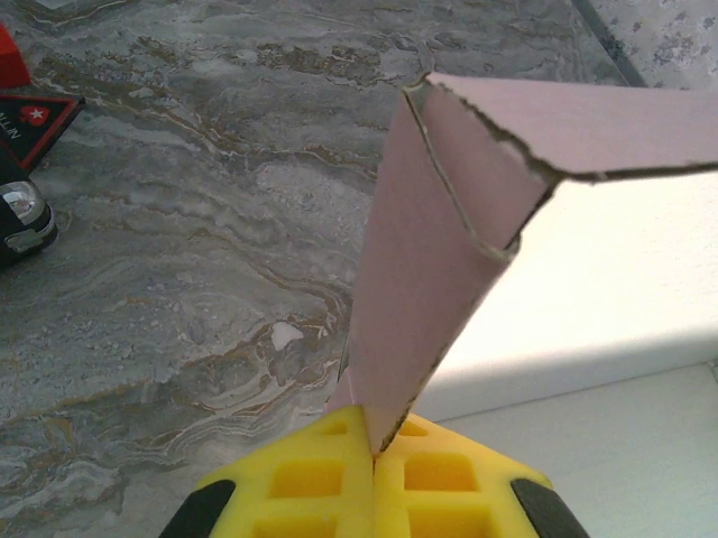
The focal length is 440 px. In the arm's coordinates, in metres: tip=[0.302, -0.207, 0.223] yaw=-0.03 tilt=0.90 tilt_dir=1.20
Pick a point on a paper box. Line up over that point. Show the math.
Paper box: pixel (427, 281)
Going straight down, the gripper lands at: (241, 443)
Error right in the picture ≈ -0.011 m, ignoring height (the point only appears right of the landing spot because of the viewpoint)
Error up in the picture ≈ 0.018 m
Picture right, in the arm's axes = (cos(yaw), sin(yaw)) = (cos(-0.03), sin(-0.03)) = (1.000, -0.030)
Picture up, in the arm's axes = (-sin(yaw), cos(yaw)) = (0.030, 1.000)
Move = error right × picture right + error up × picture up = -0.011 × (1.000, -0.030) + 0.018 × (0.030, 1.000) = (-0.010, 0.018) m
Goal = tip + move = (0.302, -0.207) + (-0.010, 0.018) = (0.292, -0.189) m
Distance to move = √((-0.010)² + 0.018²) = 0.021 m
Lined up to begin with (within 0.02 m)? 0.021 ≥ 0.02, so no
